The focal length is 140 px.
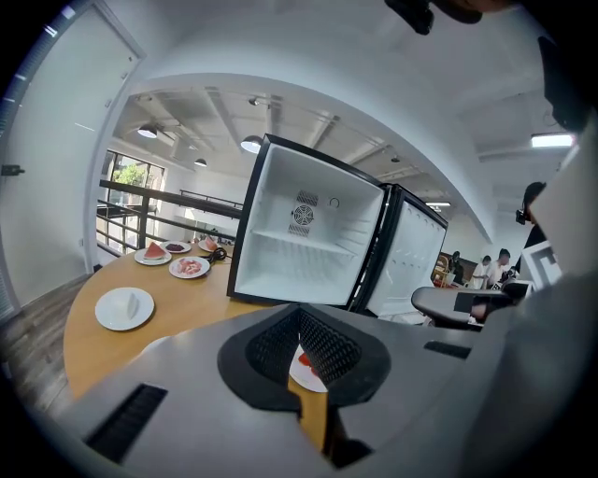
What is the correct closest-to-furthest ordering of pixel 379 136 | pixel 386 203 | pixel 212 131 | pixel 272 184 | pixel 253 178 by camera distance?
pixel 253 178 → pixel 386 203 → pixel 272 184 → pixel 379 136 → pixel 212 131

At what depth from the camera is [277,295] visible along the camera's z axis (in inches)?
15.87

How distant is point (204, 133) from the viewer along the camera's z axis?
11.286 feet

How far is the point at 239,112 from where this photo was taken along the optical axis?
2825 mm

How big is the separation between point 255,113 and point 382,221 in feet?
13.541

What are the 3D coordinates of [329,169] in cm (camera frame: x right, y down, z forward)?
(9.0, -18.6, 36.6)

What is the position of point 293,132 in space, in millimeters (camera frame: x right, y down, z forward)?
(-87, -3023, 3555)

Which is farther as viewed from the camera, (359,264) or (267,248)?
(267,248)

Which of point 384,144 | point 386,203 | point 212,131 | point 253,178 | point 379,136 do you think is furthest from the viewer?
point 212,131

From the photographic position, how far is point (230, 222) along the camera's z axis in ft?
15.613

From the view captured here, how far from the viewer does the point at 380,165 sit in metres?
3.580

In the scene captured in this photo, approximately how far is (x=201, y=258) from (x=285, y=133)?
4479 millimetres

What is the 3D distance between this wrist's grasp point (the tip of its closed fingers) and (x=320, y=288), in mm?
444

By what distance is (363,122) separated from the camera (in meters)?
1.049

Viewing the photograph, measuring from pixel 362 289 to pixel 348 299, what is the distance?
0.066m

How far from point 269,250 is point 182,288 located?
1.118 feet

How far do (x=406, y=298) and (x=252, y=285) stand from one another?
534mm

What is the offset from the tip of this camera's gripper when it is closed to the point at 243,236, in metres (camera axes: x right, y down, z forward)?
(-0.143, -0.052, 0.233)

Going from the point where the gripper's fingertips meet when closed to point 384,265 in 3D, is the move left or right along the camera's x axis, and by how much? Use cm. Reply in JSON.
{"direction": "right", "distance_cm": 26.2}

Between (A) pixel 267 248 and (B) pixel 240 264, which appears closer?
(B) pixel 240 264

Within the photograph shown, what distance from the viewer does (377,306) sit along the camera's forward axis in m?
0.383

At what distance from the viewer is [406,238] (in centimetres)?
40.0

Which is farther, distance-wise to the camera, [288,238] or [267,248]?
[267,248]

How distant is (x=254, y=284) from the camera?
1.384ft

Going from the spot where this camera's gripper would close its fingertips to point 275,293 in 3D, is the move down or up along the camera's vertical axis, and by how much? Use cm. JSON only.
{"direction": "down", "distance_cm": 12.2}

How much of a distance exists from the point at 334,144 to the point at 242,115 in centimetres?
270.0

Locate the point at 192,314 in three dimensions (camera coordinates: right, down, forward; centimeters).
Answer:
(-26.2, 19.6, 27.8)
